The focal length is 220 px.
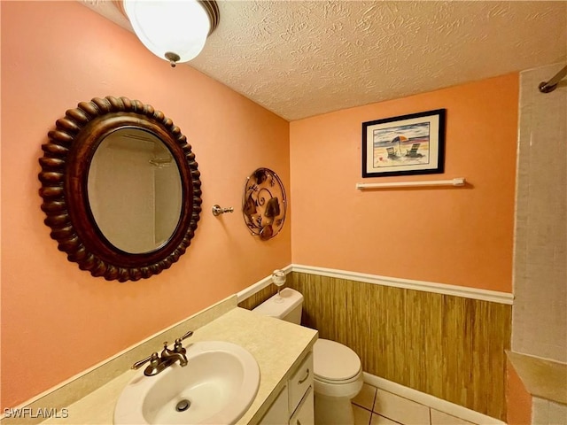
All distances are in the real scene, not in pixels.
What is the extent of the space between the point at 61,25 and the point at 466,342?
2490 millimetres

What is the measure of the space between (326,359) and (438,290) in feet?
2.87

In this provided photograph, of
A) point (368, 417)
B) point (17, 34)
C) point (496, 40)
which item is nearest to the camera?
point (17, 34)

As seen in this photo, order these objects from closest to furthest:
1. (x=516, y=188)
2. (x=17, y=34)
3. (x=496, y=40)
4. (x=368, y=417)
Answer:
1. (x=17, y=34)
2. (x=496, y=40)
3. (x=516, y=188)
4. (x=368, y=417)

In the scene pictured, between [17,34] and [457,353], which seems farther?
[457,353]

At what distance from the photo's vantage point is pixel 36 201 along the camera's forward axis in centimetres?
69

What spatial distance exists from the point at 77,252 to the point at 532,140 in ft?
7.17

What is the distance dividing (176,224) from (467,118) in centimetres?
178

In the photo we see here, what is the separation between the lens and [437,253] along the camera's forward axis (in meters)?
1.46

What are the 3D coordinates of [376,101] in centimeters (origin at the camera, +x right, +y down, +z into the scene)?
(66, -79, 157)

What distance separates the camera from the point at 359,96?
4.92 ft

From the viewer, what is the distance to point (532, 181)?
1.22 m

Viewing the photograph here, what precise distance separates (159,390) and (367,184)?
160 cm

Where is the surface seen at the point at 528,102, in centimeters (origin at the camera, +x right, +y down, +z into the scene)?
(135, -61, 121)

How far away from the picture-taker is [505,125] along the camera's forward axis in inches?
49.8

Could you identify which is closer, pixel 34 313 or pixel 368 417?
pixel 34 313

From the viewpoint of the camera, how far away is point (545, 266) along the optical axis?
1.21 m

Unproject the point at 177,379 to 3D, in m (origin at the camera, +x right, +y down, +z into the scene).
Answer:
(-0.44, 0.69, 0.91)

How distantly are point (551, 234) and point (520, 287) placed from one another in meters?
0.33

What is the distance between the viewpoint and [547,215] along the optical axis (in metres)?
1.20

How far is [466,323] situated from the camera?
1.40 meters

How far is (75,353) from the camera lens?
77cm
